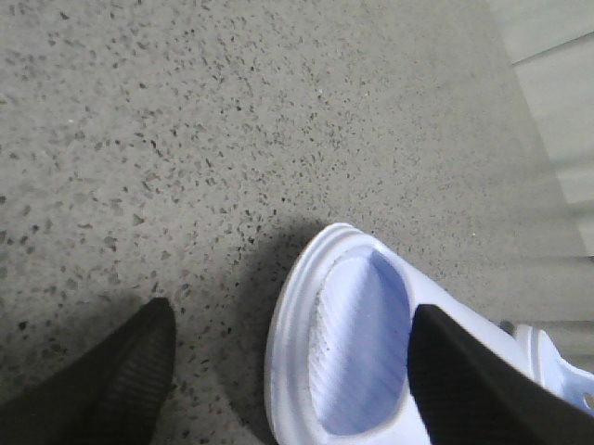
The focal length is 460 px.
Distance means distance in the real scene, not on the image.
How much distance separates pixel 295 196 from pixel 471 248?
20.4cm

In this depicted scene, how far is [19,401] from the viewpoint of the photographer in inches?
2.69

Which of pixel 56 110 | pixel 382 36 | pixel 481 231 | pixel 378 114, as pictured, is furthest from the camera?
pixel 481 231

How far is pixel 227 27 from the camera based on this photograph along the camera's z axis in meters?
0.183

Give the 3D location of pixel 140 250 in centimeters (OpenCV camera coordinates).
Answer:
(-4.7, 1.4, 13.6)

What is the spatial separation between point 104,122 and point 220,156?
44 millimetres

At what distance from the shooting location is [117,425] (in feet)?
0.252

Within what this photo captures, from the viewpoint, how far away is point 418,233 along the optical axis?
0.283 m

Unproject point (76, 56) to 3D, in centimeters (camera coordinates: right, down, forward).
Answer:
(-6.3, -4.2, 13.2)

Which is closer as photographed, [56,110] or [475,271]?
[56,110]

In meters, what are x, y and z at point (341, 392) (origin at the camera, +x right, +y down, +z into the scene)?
(0.016, 0.069, 0.169)

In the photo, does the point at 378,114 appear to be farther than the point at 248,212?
Yes

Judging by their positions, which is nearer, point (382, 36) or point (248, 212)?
point (248, 212)

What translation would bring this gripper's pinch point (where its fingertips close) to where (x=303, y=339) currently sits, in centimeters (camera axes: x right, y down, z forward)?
(0.2, 0.8, 2.2)

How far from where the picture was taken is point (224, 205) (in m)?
0.164

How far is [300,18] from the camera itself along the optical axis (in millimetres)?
224

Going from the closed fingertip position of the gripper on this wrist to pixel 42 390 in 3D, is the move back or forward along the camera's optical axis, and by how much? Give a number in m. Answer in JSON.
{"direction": "back", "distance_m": 0.044}

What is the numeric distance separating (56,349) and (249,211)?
0.261 feet

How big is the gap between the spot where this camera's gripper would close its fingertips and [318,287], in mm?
32

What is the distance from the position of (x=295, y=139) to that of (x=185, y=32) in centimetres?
6.4

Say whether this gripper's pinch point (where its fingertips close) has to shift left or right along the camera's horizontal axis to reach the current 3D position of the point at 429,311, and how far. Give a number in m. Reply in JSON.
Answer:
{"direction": "right", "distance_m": 0.031}

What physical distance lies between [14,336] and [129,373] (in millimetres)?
44

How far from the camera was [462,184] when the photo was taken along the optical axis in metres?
0.358

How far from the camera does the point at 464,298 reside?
1.047 ft

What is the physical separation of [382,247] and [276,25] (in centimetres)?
11.1

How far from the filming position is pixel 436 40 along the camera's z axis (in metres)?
0.369

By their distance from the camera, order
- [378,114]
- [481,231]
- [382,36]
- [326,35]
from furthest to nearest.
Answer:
[481,231]
[382,36]
[378,114]
[326,35]
